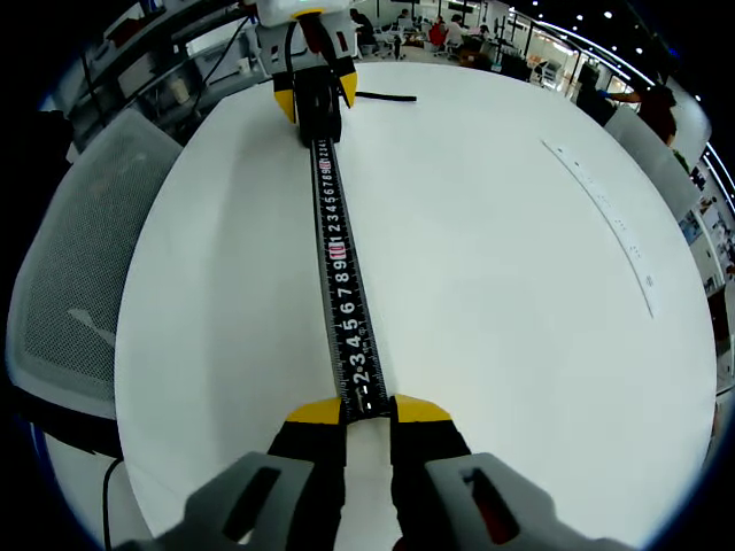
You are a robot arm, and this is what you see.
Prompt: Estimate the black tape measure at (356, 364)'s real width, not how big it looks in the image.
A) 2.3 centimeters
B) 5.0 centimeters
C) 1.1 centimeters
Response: A

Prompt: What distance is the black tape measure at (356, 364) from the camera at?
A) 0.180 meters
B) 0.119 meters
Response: B

